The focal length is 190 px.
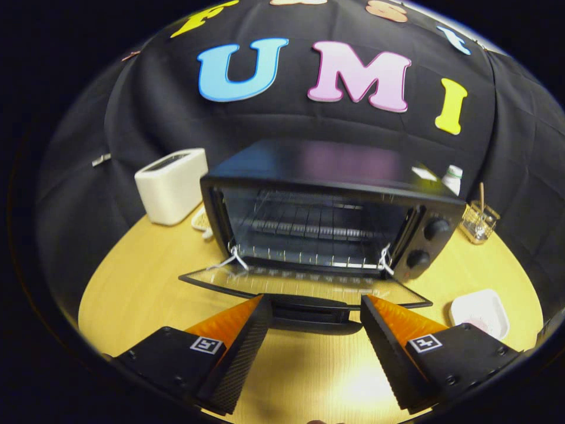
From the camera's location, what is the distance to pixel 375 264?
0.846ft

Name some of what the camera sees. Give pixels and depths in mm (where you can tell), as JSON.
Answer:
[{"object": "light wooden counter", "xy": [137, 282]}, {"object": "small white square dish", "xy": [479, 312]}, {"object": "black toaster oven", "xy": [331, 206]}, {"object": "white toaster", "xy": [171, 185], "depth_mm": 365}]

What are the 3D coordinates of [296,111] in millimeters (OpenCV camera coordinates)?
(29, -379, 551)

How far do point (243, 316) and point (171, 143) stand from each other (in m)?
0.738

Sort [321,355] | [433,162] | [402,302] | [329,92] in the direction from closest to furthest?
1. [321,355]
2. [402,302]
3. [329,92]
4. [433,162]

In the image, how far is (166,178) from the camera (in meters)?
0.348

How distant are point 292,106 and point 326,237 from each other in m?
0.497

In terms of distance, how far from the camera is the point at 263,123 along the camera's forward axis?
58.0 centimetres

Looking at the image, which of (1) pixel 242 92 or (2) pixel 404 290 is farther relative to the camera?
(1) pixel 242 92

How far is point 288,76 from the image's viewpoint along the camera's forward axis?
1.565ft

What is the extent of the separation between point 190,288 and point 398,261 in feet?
1.067

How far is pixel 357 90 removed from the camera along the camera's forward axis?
0.485 meters

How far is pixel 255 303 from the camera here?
0.125 m

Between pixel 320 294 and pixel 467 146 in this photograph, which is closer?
pixel 320 294

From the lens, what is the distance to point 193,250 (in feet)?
1.131

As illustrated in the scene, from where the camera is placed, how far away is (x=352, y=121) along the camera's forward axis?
0.556 metres

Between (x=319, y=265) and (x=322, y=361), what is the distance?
0.536 ft

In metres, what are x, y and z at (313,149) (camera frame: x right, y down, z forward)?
(0.045, -0.111, 0.283)
